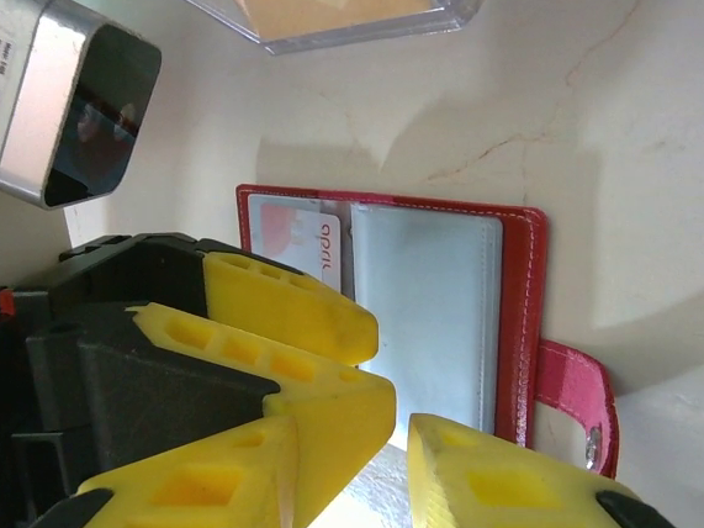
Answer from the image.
range to the surface at (281, 40) (mm): 207
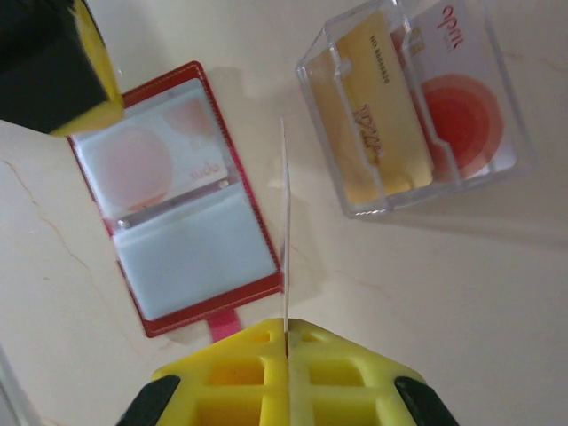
range to the surface at (541, 361) (mm): 218
